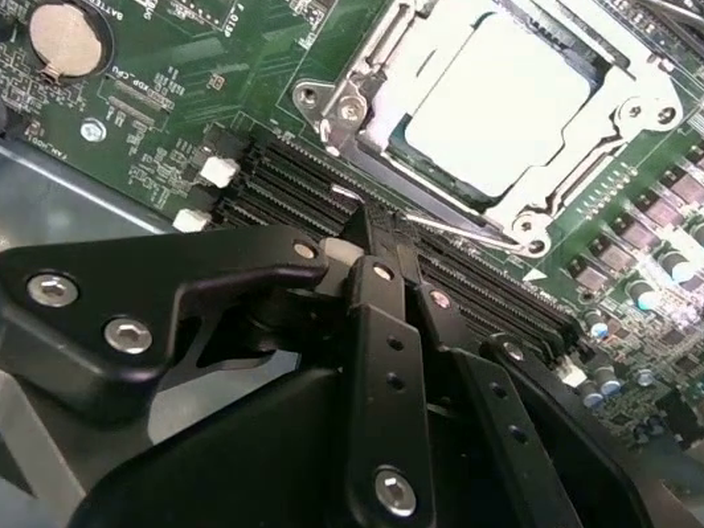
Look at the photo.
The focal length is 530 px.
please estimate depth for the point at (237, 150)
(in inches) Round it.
Somewhere near 6 in.
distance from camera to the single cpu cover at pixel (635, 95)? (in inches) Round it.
Roughly 6 in from the viewpoint.
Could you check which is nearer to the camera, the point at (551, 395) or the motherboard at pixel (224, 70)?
The point at (551, 395) is closer to the camera.
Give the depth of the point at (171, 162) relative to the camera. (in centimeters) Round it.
Approximately 17 cm.
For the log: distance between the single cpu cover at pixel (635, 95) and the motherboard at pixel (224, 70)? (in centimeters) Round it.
About 12 cm.
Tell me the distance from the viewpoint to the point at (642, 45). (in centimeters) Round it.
15 cm from the camera.
